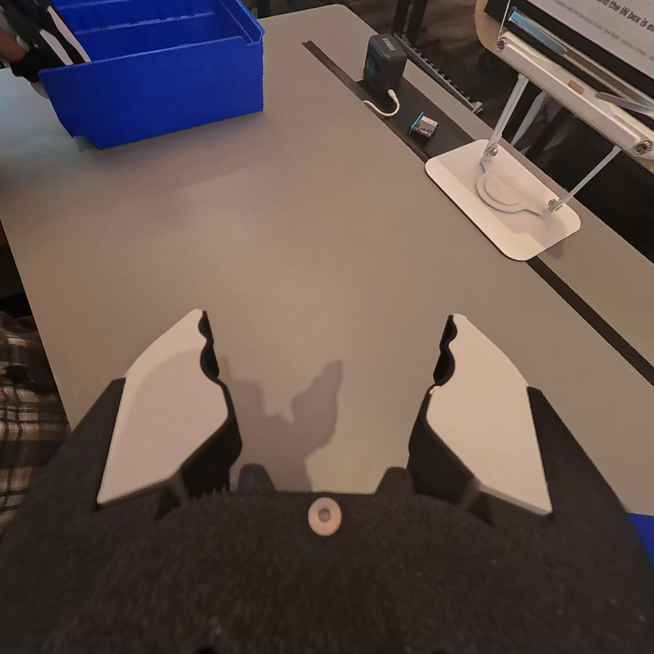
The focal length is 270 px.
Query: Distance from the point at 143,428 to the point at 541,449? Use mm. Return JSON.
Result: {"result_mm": 97}
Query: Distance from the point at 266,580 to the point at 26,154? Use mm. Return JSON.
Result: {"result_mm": 617}
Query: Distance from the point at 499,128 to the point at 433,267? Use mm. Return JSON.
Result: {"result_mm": 248}
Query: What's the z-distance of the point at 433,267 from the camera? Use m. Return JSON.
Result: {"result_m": 0.380}
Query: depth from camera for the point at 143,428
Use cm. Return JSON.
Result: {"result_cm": 6.8}
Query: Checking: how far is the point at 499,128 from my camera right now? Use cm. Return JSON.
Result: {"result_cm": 41.5}
